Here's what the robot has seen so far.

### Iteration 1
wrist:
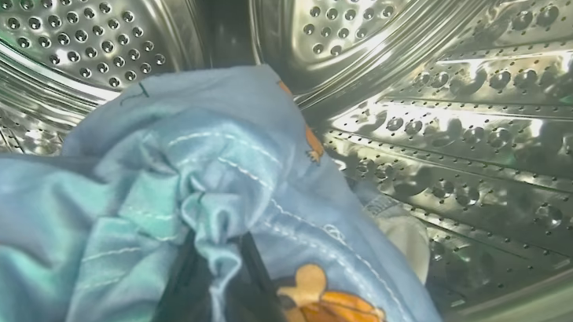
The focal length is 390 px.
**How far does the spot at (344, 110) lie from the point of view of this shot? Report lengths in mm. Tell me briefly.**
In camera coordinates, the spot at (344, 110) has a depth of 376 mm.


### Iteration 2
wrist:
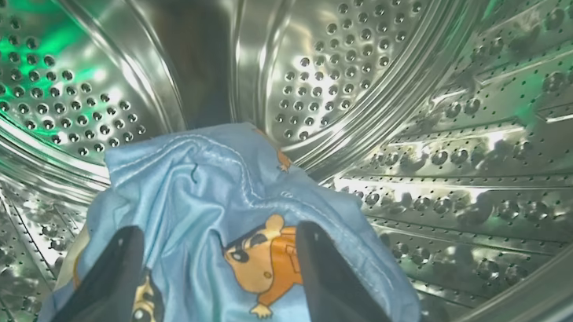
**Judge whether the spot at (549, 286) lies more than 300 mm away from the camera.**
No

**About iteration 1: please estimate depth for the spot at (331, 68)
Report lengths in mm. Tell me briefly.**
The distance between the lens and the spot at (331, 68) is 359 mm.

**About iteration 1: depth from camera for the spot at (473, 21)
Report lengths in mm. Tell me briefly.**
The spot at (473, 21) appears at a camera distance of 317 mm.

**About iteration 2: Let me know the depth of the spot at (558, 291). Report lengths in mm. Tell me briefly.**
In camera coordinates, the spot at (558, 291) has a depth of 147 mm.

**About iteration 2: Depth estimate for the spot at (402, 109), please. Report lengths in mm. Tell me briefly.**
In camera coordinates, the spot at (402, 109) has a depth of 371 mm.

